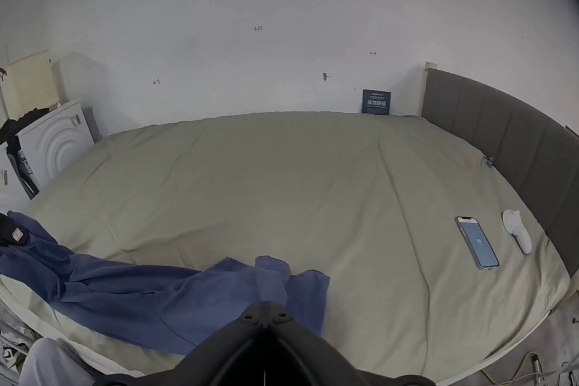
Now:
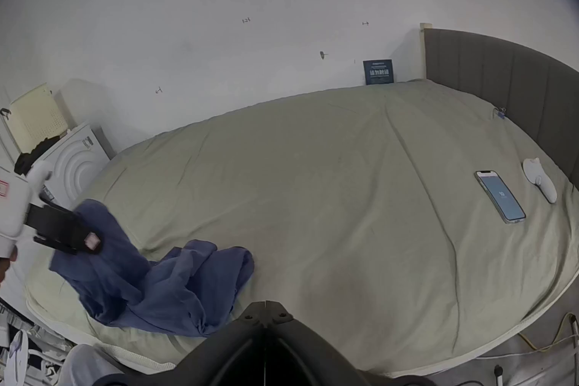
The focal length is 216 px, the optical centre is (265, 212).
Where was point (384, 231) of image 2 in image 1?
[365, 265]
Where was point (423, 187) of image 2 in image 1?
[406, 226]
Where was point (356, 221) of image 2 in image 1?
[339, 251]
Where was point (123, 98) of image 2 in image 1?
[120, 82]
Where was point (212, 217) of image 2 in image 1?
[195, 225]
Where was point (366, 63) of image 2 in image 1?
[365, 92]
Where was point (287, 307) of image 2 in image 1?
hidden
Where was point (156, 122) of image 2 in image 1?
[148, 112]
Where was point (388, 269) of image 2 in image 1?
[366, 302]
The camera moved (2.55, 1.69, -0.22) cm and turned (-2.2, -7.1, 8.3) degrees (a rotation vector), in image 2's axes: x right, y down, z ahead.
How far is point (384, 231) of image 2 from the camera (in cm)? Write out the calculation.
In image 1: (365, 265)
Lens distortion: too large to triangulate
Depth by eye ~ 30.4 cm
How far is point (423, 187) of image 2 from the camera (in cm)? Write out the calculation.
In image 1: (406, 226)
Lens distortion: too large to triangulate
Depth by eye ~ 33.7 cm
